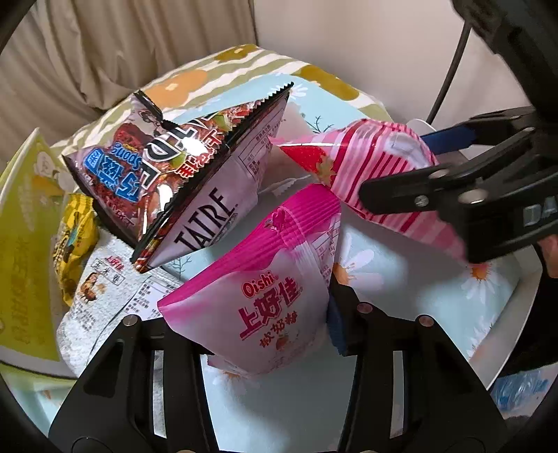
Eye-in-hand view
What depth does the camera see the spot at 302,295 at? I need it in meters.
That's 0.083 meters.
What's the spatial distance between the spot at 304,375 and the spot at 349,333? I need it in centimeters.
Best guess: 5.6 centimeters.
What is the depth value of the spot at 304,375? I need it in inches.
Its depth is about 3.8 inches.
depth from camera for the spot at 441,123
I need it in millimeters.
Its depth is about 461 millimeters.
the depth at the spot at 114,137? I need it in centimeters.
Maybe 13.0 centimeters.
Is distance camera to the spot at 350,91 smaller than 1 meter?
yes
